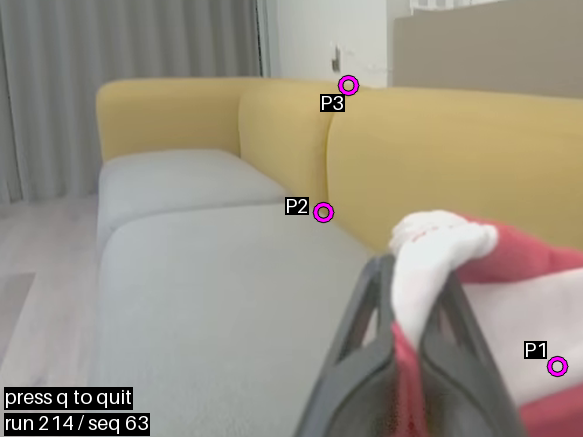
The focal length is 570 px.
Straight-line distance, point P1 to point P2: 165 cm.
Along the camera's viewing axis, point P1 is 9 cm out.
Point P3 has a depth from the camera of 181 cm.
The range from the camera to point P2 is 174 cm.
